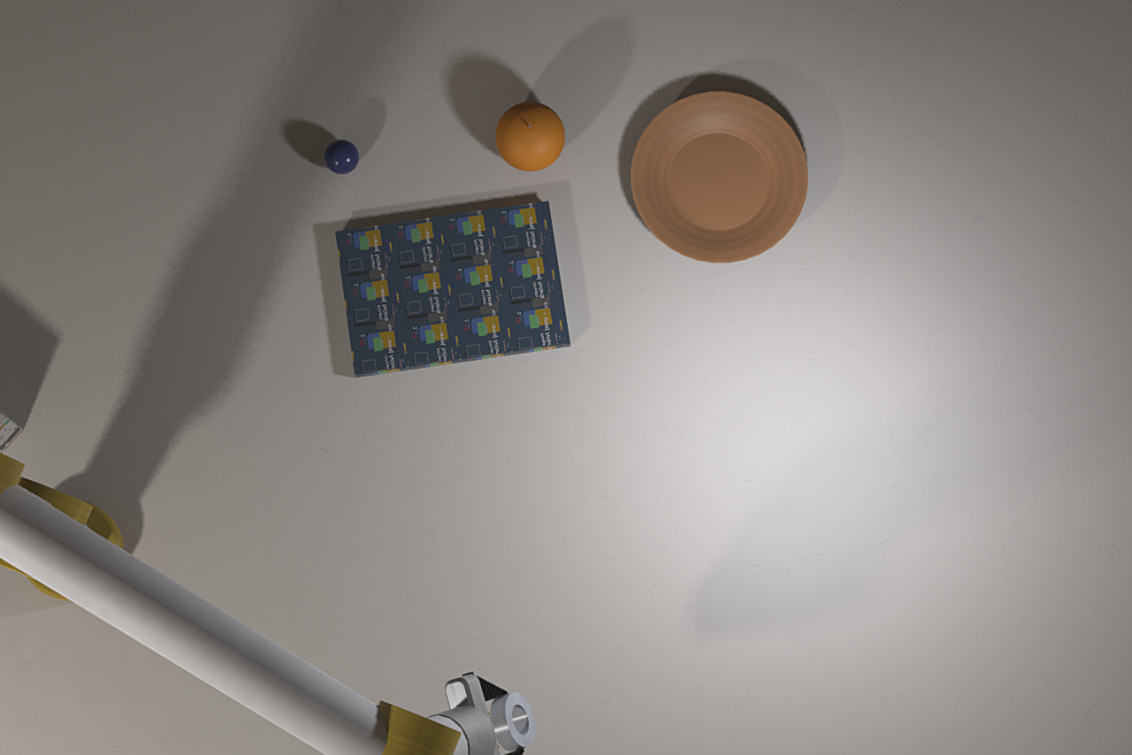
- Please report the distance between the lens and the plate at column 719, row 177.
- Approximately 2.71 m
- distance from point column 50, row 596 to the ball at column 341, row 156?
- Approximately 0.58 m
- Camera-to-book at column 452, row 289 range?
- Approximately 2.67 m
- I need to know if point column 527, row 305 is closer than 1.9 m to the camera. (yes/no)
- No
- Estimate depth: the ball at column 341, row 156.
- Approximately 2.67 m
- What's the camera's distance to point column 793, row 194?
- Approximately 2.69 m
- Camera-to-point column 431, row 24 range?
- Approximately 2.74 m
